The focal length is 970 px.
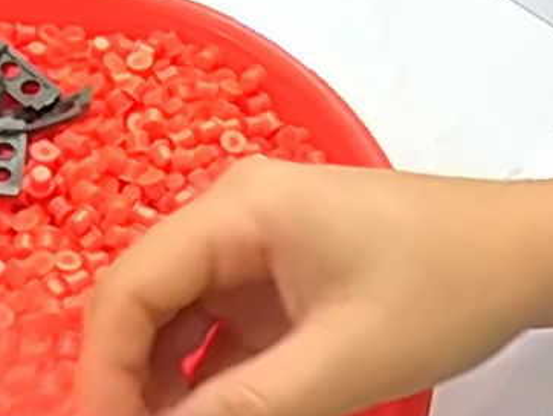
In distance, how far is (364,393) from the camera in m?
0.204

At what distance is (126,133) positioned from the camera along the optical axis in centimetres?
33.7

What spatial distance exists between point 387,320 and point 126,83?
173 mm

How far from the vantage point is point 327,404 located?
7.98 inches

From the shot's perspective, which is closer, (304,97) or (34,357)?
(34,357)

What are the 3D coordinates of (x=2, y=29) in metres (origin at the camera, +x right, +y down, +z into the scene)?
(-0.103, -0.067, 0.358)

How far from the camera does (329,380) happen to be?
201 mm

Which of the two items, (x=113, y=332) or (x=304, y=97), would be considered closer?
(x=113, y=332)

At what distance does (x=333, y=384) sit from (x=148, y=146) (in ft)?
0.494

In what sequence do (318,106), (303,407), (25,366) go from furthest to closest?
(318,106) > (25,366) > (303,407)

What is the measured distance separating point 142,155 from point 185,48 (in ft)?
0.170

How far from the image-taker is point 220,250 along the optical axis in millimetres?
211

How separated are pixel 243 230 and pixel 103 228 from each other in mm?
115

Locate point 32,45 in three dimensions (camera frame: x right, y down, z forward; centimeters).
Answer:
(-8.9, -6.0, 35.0)

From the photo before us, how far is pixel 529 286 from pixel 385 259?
1.41 inches

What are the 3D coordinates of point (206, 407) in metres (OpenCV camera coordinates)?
(-0.015, 0.043, 0.208)

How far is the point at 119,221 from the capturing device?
0.316 meters

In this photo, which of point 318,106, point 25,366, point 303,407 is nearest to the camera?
point 303,407

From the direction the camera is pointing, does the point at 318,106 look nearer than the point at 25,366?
No

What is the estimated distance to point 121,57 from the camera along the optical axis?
0.353 metres

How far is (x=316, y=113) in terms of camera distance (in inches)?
13.46

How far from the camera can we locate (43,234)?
31.0 cm
